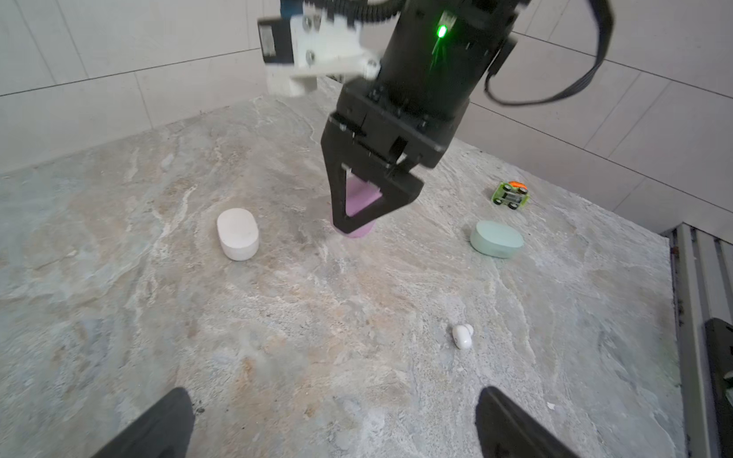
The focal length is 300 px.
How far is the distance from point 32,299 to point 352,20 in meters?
0.32

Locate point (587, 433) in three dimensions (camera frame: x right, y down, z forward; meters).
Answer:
(0.178, 0.155, 0.262)

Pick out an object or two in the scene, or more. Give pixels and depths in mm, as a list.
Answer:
- mint case (496,237): 383 mm
- small green toy car (512,195): 472 mm
- white earbuds (461,335): 288 mm

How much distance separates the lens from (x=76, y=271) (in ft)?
0.80

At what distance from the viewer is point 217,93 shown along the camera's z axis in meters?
0.54

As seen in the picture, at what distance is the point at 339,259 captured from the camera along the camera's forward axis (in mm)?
323

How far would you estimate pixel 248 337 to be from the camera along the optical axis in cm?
24.4

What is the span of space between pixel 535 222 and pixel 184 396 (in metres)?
0.49

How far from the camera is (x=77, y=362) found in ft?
0.66

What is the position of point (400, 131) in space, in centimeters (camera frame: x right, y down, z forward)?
(1.7, -5.1, 16.7)

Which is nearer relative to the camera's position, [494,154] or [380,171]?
[380,171]

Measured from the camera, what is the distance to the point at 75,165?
341mm

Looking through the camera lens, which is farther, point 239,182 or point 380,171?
point 239,182

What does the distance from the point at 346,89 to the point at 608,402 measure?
33.2 centimetres

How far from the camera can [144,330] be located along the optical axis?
0.23m

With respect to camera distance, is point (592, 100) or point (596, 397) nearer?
point (596, 397)

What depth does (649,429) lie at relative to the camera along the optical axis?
27.7cm

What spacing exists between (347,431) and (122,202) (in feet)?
1.07
